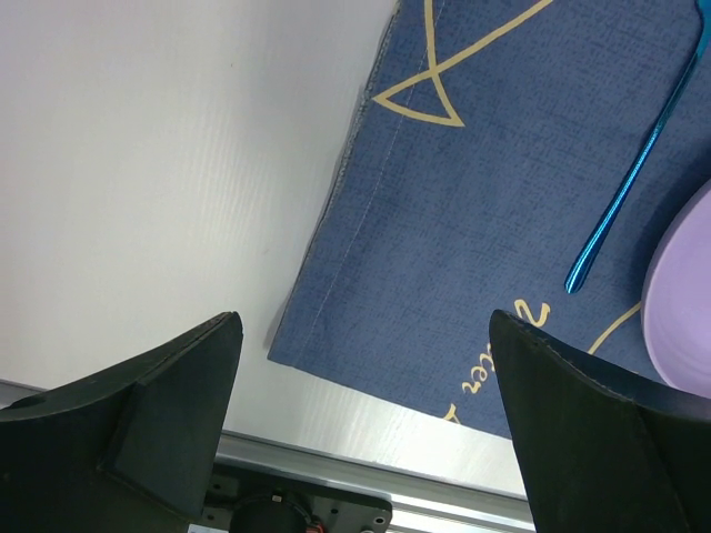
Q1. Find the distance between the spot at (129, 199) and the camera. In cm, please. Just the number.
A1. 26.1

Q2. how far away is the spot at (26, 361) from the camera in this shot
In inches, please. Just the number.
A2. 12.5

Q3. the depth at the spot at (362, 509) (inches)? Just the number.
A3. 14.5

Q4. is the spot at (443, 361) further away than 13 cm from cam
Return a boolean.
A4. true

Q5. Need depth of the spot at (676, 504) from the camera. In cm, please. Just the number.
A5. 6.3

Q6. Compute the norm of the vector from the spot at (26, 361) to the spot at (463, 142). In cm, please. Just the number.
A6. 34.2

